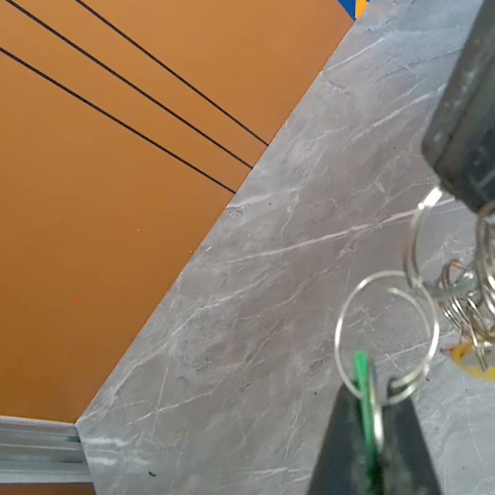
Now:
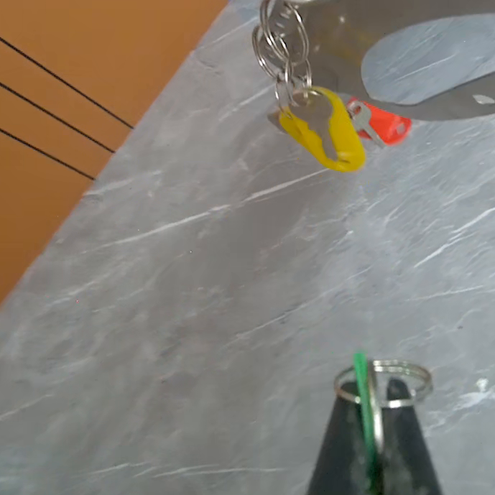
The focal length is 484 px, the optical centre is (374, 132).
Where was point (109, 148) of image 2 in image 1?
[247, 163]
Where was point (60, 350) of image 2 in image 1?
[214, 352]
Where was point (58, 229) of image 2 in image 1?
[204, 238]
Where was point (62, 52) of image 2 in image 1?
[213, 77]
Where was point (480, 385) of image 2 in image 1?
out of view
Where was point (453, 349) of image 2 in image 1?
out of view
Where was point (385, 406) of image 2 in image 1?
on the gripper
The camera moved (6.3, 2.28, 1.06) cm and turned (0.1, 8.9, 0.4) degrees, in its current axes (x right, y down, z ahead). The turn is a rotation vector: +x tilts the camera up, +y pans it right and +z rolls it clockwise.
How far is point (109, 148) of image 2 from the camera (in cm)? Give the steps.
In image 1: (247, 163)
Lens distortion: small
Without the rotation = (247, 163) rotated by (-0.1, -8.9, -0.4) degrees = (163, 167)
Shift in x = 163 - 109 = 54 px
Pixels from centre = 163 - 374 = -211 px
Depth = (focal length * move right - pixels from centre * move ahead) / shift = (484 * 6.3 - (-211) * 1.06) / 54 = (3049.2 - (-223.66)) / 54 = 3272.86 / 54 = 60.6 cm
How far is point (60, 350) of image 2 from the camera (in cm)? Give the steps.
In image 1: (214, 352)
Lens distortion: small, but non-square pixels can throw off triangulation
Depth ~ 49.0 cm
